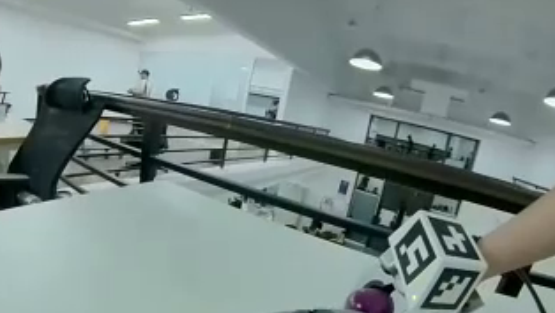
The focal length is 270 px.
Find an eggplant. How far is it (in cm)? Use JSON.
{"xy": [366, 305], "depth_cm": 29.9}
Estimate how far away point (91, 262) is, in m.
0.37
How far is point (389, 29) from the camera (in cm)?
446.5
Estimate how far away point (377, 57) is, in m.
3.79
